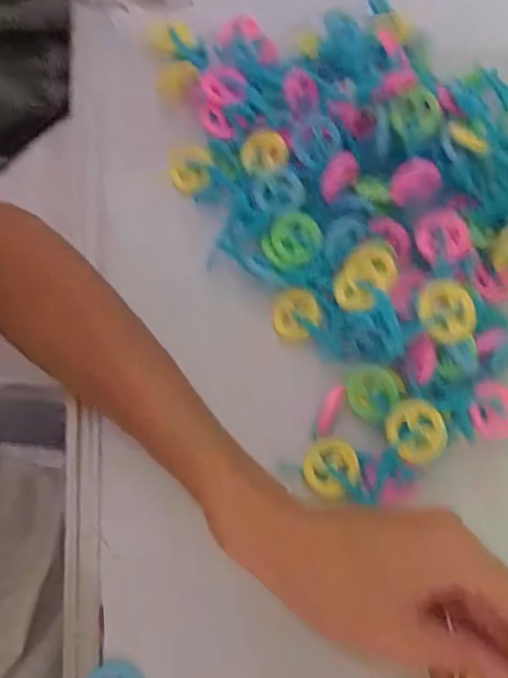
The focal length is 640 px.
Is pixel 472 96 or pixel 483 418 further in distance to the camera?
pixel 472 96

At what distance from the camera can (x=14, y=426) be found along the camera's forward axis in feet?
1.835

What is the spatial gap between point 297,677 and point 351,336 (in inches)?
7.65

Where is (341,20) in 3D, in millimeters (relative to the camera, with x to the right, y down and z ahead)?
(61, -214, 438)

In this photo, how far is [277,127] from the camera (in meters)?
0.420

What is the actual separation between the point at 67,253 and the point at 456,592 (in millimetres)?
261

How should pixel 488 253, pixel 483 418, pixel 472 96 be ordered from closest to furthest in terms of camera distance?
pixel 483 418
pixel 488 253
pixel 472 96

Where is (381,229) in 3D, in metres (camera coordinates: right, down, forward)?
(0.080, -0.068, 0.396)

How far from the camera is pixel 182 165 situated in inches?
17.09

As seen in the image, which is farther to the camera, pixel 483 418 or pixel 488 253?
pixel 488 253

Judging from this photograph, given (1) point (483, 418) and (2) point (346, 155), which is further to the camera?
(2) point (346, 155)

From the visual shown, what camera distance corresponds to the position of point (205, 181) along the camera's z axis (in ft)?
1.399

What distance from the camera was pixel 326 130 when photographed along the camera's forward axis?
0.401 metres

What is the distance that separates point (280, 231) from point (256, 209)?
23 mm

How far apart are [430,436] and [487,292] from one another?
11.2 cm

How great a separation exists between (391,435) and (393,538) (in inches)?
2.82

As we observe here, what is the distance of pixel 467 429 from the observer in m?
0.348

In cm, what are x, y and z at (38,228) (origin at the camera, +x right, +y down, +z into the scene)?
(-11.8, -6.1, 36.6)

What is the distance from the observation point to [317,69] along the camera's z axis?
443 mm

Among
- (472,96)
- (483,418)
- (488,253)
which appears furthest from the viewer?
(472,96)

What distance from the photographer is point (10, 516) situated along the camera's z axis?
0.447m

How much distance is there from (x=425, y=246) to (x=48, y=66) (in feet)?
2.382

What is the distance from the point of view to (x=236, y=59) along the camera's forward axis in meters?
0.461
